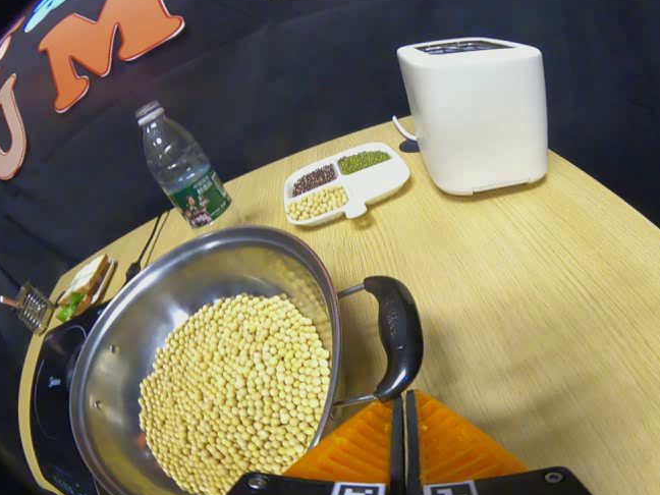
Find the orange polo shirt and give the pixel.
No orange polo shirt visible.
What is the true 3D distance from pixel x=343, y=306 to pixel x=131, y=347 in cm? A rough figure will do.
22
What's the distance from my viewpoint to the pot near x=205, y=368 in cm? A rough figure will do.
23
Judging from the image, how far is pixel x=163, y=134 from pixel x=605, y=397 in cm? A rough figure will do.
43
